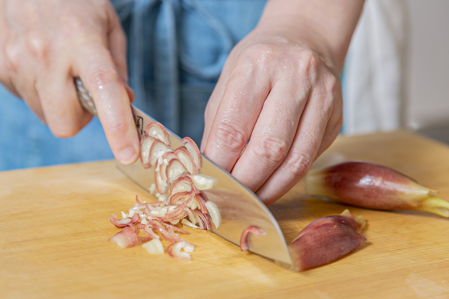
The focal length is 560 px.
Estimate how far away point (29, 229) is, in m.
0.391
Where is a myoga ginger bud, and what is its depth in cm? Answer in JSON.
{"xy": [325, 241], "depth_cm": 35.9}
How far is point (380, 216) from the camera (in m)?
0.427
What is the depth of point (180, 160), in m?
0.400
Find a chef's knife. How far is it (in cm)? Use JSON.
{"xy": [220, 194], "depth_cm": 37.5}
